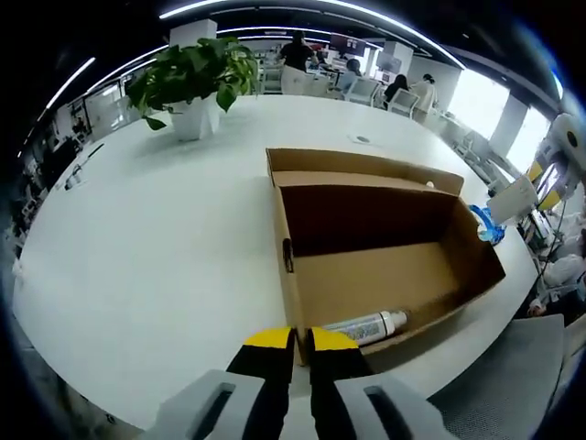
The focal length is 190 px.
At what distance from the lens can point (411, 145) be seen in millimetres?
575

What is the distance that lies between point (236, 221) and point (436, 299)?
0.310 metres

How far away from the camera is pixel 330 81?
215.6 centimetres

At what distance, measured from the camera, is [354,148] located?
0.452 metres

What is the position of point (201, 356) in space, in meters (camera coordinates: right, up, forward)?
(-0.104, -0.121, 0.154)

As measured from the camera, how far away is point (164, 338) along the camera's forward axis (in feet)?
0.506

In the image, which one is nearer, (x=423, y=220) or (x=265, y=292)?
(x=265, y=292)

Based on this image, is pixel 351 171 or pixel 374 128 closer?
pixel 351 171

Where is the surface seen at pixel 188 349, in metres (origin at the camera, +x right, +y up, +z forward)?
(-0.121, -0.118, 0.155)

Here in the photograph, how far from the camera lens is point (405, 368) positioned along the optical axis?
0.537ft

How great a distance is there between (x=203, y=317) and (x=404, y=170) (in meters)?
0.443

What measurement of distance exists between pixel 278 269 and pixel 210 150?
1.130ft

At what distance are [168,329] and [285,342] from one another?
0.553 ft

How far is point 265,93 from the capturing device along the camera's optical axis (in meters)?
2.306

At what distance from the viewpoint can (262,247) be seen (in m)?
0.244

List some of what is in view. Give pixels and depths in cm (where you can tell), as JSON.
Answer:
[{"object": "potted plant", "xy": [197, 78]}, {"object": "round white table", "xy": [137, 257], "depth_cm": 20.6}, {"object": "white printed tube", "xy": [371, 325], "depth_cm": 16.6}, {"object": "brown cardboard shoe box", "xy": [366, 284], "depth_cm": 22.4}]

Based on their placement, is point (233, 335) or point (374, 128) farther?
point (374, 128)

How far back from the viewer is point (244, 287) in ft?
0.684
